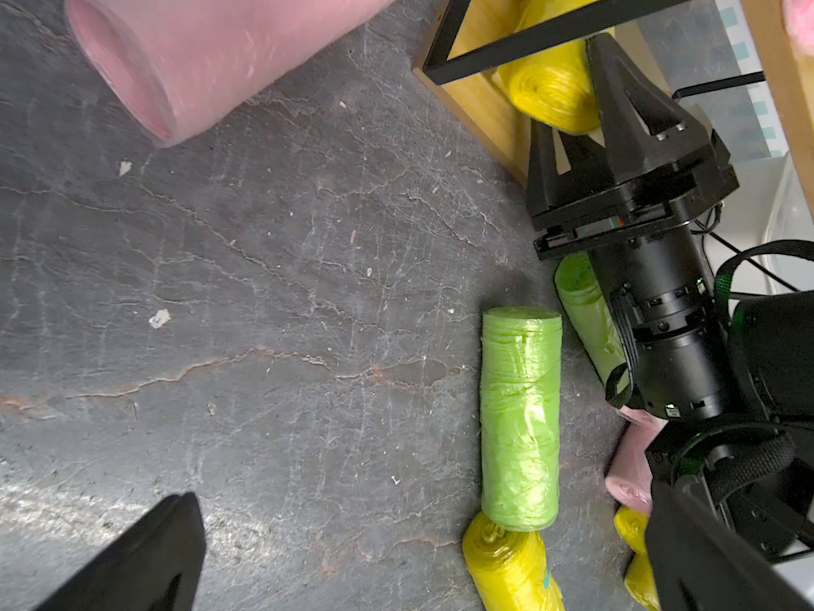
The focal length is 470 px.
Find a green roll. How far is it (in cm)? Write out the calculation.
Position in the image: (522, 334)
Edge pixels: (481, 418), (558, 420)
Span in pixels = √((558 - 481)² + (420 - 418)²) = 77 px
Physical span ≈ 4.9 cm
Distance = focal length × physical span / span in pixels = 470 × 4.9 / 77 = 29.9 cm
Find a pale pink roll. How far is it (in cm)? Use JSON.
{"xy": [630, 469], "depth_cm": 44.0}
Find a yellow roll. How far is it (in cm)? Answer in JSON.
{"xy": [508, 560], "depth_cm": 30.1}
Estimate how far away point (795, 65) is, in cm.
17.5
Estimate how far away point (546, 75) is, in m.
0.255
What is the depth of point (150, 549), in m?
0.085
